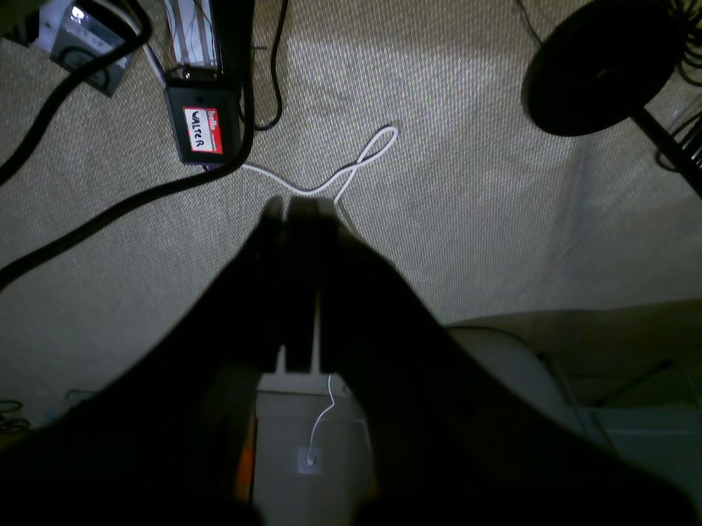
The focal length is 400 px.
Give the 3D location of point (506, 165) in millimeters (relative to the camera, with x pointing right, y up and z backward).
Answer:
(235, 149, -643)

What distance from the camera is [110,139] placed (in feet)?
1.740

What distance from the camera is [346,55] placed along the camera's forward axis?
49.3cm

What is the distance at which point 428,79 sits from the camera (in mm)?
529

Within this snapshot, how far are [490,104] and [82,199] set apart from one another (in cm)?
62.6

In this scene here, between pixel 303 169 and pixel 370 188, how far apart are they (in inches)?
4.46

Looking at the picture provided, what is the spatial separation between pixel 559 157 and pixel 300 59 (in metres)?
0.413

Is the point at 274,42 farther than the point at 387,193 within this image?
No

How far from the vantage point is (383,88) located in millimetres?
530

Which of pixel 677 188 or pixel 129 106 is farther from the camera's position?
pixel 677 188

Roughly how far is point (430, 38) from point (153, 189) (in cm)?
44.4

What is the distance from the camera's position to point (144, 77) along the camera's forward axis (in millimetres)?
471

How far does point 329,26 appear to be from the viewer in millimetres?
466

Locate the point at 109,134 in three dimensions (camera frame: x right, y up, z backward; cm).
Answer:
(-33.7, 17.9, -52.4)

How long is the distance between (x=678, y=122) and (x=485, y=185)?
0.818 ft

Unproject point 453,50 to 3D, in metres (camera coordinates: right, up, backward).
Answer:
(0.122, 0.259, -0.503)

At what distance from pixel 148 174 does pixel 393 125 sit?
369 mm

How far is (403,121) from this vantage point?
22.37 inches

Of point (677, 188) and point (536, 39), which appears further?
point (677, 188)

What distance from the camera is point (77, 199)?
1.962ft

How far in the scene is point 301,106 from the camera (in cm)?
53.5
